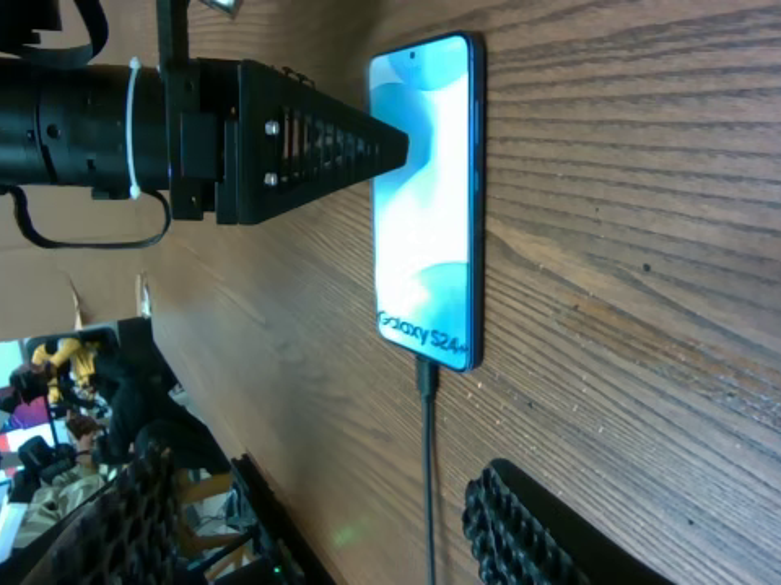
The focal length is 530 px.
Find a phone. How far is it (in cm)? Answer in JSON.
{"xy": [425, 75], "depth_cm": 24.7}
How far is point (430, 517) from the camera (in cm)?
31.9
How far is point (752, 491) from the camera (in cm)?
17.2
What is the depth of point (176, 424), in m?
1.869
